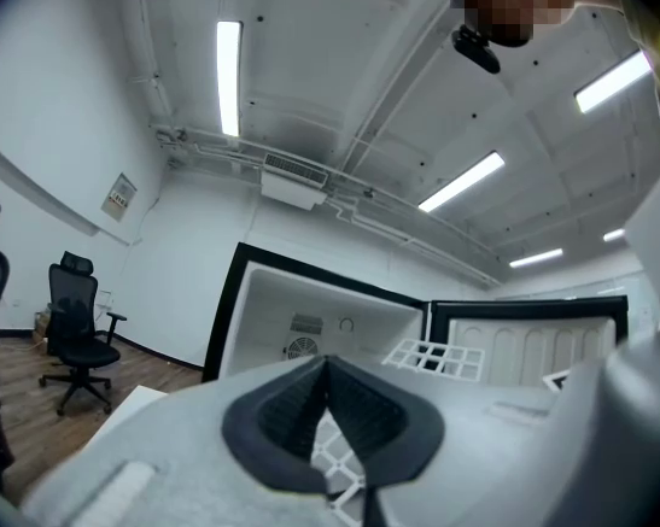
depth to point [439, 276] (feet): 12.1
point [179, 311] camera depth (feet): 6.7
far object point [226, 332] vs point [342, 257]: point [342, 257]
